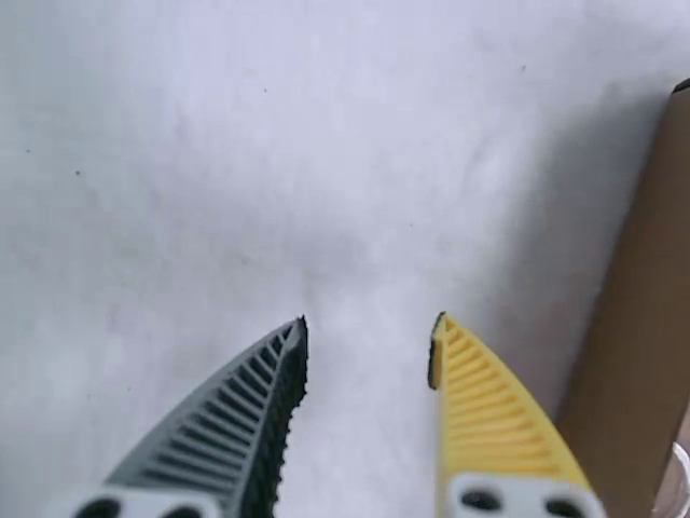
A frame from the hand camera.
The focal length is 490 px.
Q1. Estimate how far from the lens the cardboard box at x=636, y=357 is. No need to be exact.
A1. ~0.12 m

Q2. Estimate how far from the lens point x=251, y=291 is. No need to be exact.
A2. ~0.15 m

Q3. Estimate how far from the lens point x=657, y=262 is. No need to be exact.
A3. ~0.13 m

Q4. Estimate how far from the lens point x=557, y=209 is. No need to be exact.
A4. ~0.15 m

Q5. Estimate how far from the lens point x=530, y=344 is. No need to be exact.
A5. ~0.15 m

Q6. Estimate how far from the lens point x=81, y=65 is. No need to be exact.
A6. ~0.15 m

